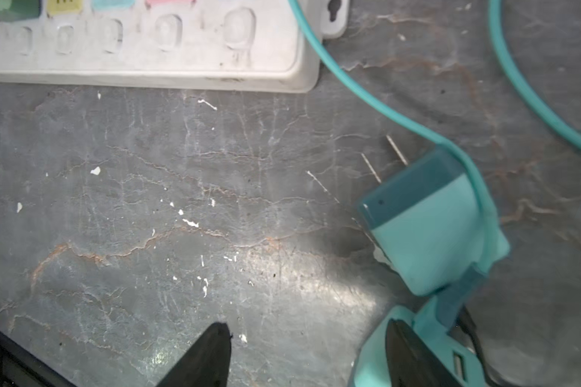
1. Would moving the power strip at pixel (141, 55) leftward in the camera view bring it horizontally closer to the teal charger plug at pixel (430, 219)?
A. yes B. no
B
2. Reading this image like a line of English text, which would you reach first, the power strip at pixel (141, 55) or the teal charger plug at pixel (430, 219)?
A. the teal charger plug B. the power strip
B
